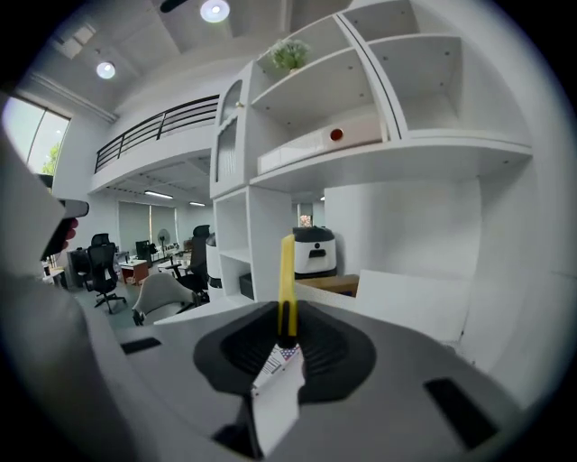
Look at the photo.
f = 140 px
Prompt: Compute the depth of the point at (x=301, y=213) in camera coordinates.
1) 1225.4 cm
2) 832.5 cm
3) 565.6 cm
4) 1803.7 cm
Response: 3

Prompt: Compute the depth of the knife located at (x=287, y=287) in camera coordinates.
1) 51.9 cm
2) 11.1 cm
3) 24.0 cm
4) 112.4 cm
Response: 2

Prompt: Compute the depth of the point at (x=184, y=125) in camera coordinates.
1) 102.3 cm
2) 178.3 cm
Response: 2

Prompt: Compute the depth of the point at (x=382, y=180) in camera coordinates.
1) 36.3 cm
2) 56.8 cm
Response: 1

